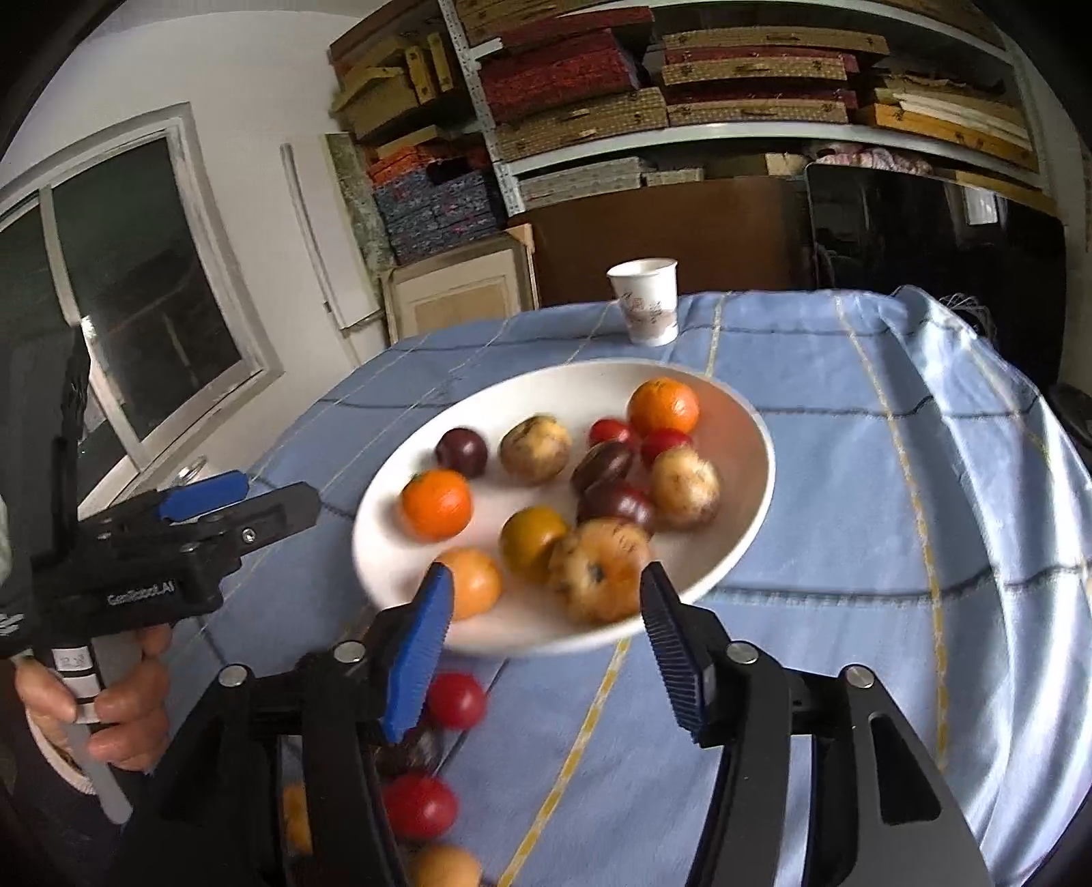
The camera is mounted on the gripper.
Roughly where is the paper cup relative to the camera, in cm? Use x right, y down, z forward for the axes and give x, y, z. -> 9.9, -18.1, 39.4
